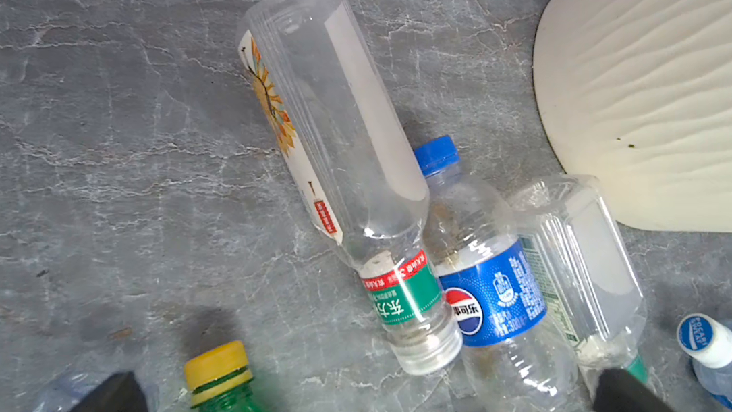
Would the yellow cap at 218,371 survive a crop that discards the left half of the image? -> no
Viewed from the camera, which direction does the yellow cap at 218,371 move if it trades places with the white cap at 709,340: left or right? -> right
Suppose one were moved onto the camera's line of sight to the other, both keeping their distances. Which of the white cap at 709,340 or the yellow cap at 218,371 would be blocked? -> the white cap
